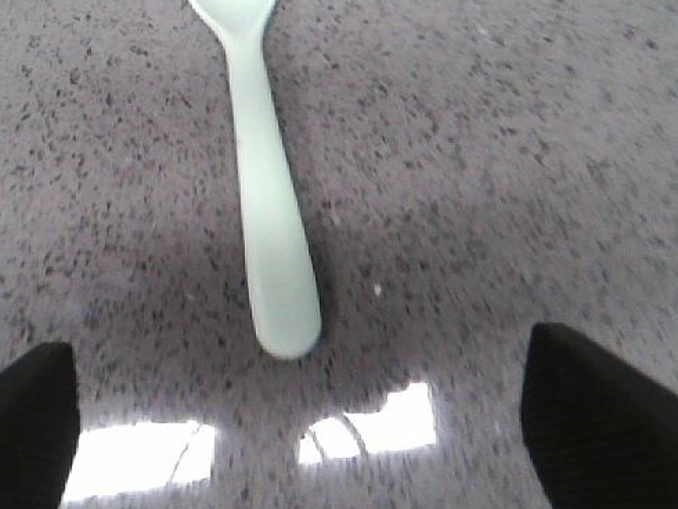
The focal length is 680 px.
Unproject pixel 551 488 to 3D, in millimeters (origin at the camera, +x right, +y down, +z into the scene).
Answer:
(34, 38, 117)

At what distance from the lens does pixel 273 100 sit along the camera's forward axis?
0.236 meters

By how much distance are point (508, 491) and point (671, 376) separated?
68 mm

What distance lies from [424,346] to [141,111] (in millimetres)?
126

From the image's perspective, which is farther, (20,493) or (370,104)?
(370,104)

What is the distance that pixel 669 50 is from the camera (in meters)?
0.251

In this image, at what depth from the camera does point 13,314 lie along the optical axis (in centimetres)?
22.3

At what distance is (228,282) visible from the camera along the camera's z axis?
0.230m

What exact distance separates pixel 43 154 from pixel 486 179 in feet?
0.503

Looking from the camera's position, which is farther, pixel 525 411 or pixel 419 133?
pixel 419 133

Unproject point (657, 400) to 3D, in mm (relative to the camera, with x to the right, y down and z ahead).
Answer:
(43, 19, 96)

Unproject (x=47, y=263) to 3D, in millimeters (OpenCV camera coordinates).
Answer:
(-97, 3, 225)

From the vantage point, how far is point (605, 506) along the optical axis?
0.100m

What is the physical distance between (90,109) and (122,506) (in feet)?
0.433

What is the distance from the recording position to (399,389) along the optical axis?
0.769 ft

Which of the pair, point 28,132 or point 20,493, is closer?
point 20,493

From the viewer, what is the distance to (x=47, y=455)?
107mm

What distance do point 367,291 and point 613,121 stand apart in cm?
10.7

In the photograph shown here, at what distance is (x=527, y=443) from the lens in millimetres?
125

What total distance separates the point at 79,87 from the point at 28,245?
5.7 cm

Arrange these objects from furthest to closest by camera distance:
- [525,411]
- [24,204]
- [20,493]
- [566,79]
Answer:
1. [566,79]
2. [24,204]
3. [525,411]
4. [20,493]

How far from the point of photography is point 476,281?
239 mm

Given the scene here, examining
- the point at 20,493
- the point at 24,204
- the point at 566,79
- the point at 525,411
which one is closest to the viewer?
the point at 20,493
